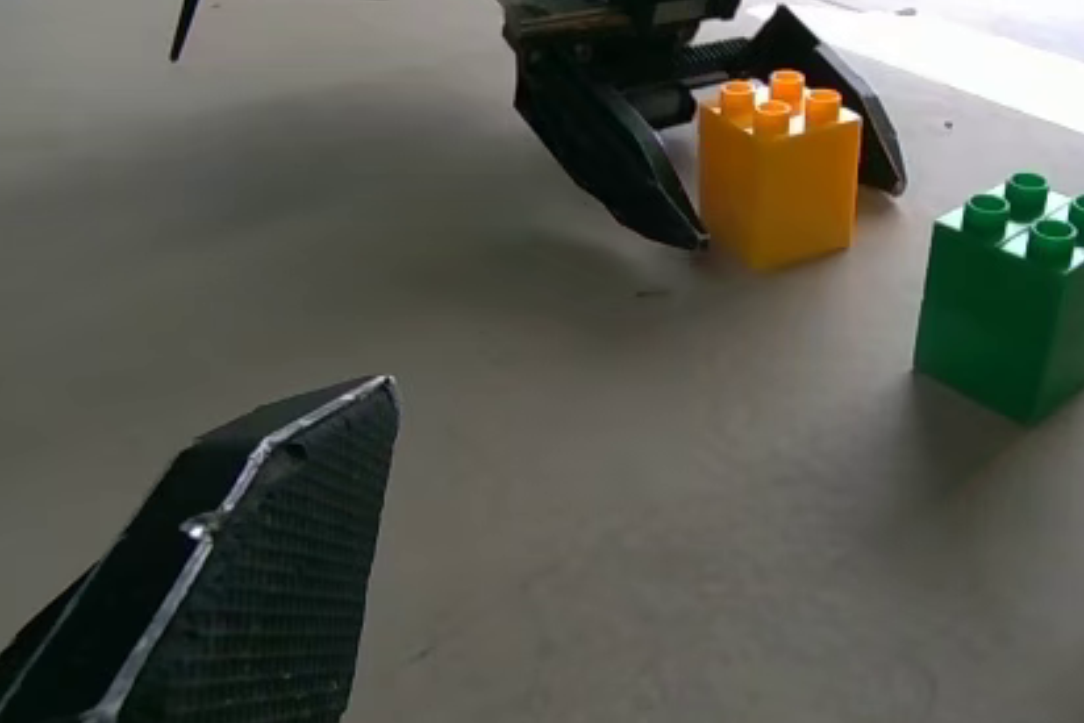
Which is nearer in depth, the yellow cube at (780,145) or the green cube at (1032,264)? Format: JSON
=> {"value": "green cube"}
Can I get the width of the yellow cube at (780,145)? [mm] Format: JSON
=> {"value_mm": 43}
